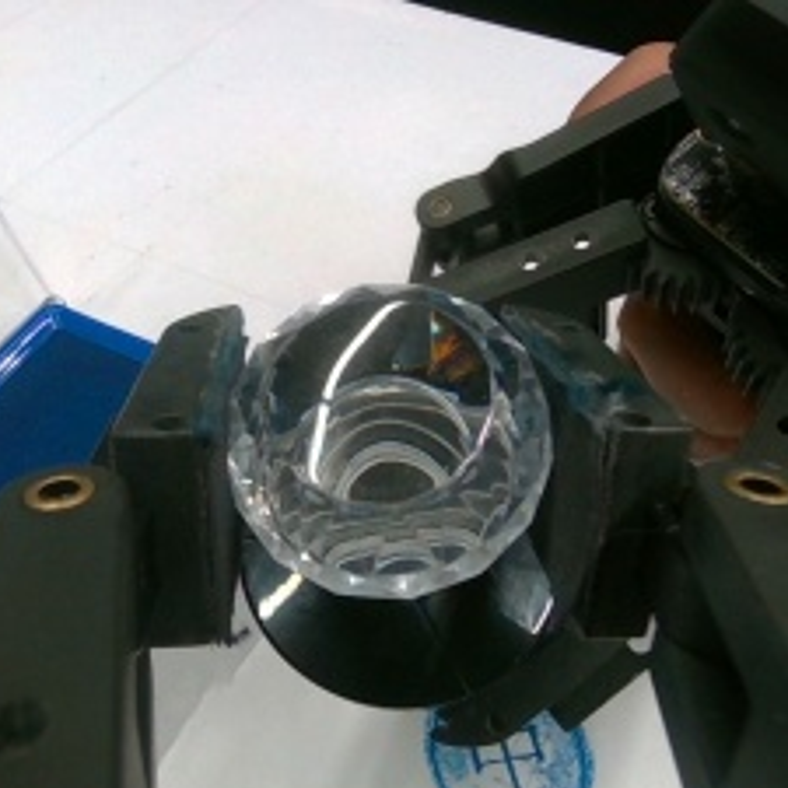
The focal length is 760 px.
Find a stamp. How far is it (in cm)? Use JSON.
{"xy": [516, 782], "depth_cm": 18.8}
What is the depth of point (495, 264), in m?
0.147
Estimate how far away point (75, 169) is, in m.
0.333
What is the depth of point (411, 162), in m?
0.357
